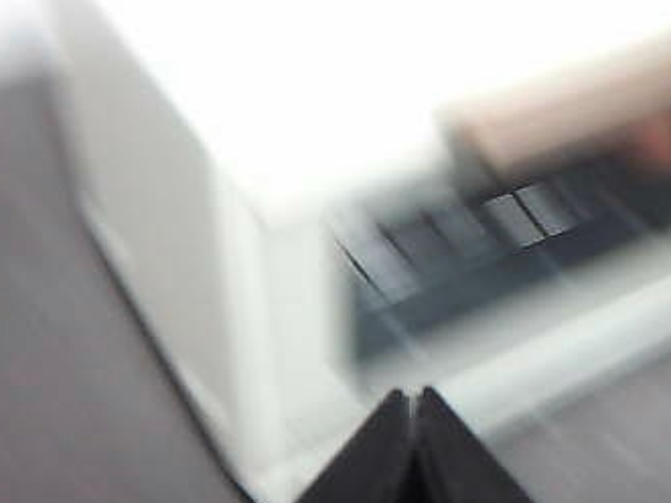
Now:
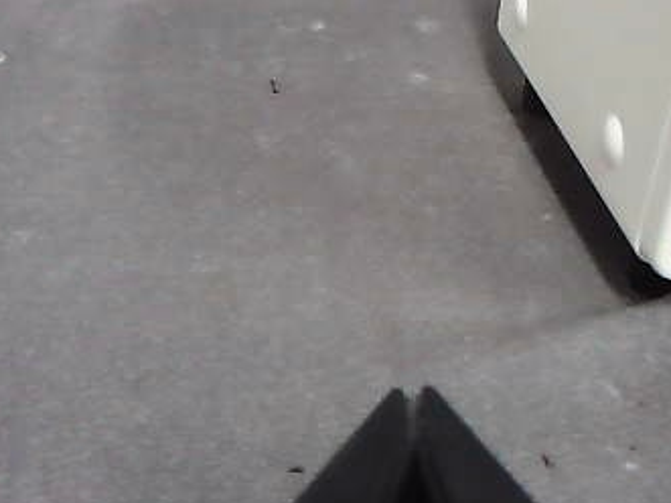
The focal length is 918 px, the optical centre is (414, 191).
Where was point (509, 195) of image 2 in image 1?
[137, 421]
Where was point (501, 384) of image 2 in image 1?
out of view
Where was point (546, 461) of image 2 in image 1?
out of view
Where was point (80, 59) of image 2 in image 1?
out of view
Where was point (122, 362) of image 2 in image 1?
out of view
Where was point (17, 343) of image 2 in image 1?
out of view
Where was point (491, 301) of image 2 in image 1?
out of view
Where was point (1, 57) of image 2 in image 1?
out of view
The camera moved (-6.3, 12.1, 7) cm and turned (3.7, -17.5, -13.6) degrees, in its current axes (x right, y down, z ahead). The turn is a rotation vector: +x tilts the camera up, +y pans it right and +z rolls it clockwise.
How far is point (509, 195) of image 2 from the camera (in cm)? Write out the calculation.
In image 1: (137, 421)
Lens distortion: small
With the camera's turn undone = (137, 421) rotated by (-3.7, 17.5, 13.6) degrees = (370, 434)
Disparity in y = 434 - 195 = 239 px
Pixels from centre = 434 - 191 = 243 px
Depth = (focal length * move down - pixels from centre * move ahead) / disparity = (918 * 12.1 - 243 * 7) / 239 = (11107.8 - 1701) / 239 = 9406.8 / 239 = 39.4 cm
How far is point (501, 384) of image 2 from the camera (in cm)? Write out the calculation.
In image 1: out of view, so can't triangulate
Depth ≈ 29.9 cm
